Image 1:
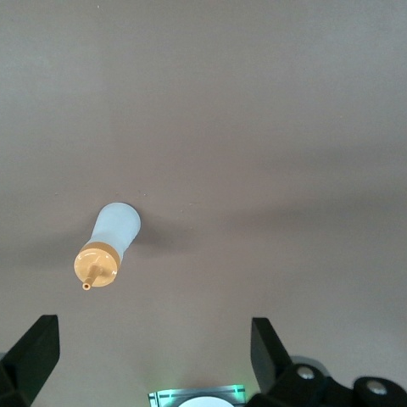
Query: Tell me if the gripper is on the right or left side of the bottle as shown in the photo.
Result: right
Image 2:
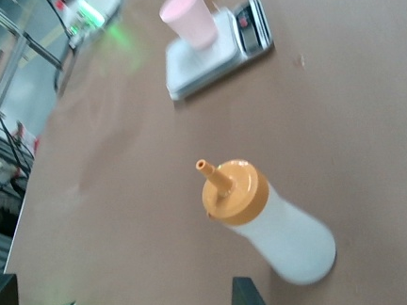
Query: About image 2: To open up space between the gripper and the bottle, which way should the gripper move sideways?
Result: left
